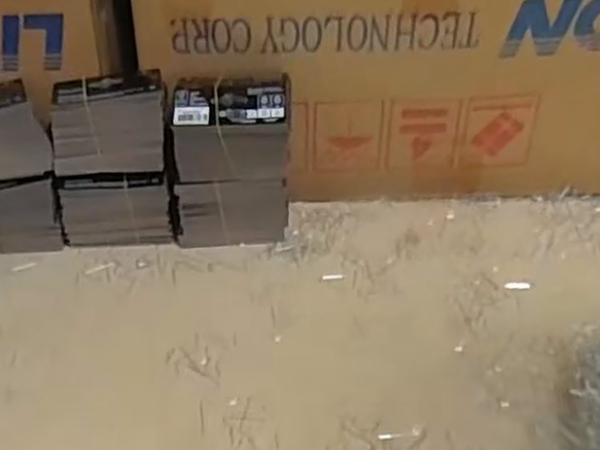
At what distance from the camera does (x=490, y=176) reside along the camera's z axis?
80.4cm

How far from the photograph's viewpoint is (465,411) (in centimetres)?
54.3

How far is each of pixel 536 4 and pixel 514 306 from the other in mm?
263

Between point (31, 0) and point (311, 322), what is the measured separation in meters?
0.387

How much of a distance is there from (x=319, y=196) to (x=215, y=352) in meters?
0.268

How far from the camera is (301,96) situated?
2.459 ft

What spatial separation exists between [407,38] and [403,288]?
0.226 m

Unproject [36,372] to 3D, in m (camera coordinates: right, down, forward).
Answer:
(-0.204, 0.114, 0.566)

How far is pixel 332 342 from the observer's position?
600 millimetres

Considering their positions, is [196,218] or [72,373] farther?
[196,218]

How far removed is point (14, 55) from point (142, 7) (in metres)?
0.130

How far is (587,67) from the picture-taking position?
750 millimetres

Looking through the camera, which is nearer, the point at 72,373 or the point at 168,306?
the point at 72,373

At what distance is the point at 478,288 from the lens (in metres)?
0.668

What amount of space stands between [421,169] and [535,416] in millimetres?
321

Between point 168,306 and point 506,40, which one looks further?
point 506,40

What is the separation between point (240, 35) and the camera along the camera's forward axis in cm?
71.2

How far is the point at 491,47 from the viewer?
28.53 inches

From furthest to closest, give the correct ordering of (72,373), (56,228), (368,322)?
(56,228)
(368,322)
(72,373)

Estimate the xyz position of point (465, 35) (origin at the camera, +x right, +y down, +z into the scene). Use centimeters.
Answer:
(14.3, -16.6, 71.6)

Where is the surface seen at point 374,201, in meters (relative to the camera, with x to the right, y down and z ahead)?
(0.072, -0.022, 0.792)

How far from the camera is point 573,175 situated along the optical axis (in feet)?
2.663

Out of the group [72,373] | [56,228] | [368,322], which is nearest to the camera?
[72,373]
